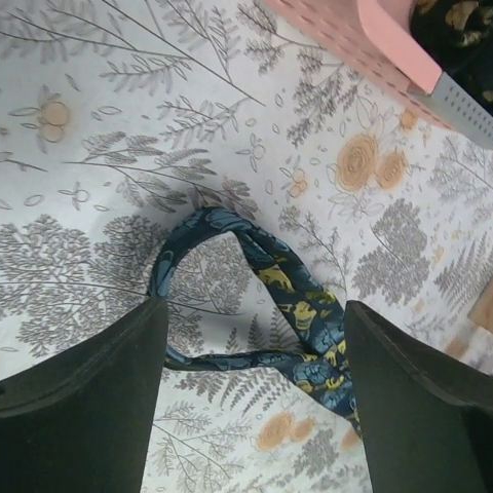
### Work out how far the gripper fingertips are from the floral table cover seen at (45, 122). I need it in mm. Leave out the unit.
114

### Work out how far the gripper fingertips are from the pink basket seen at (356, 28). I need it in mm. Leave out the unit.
99

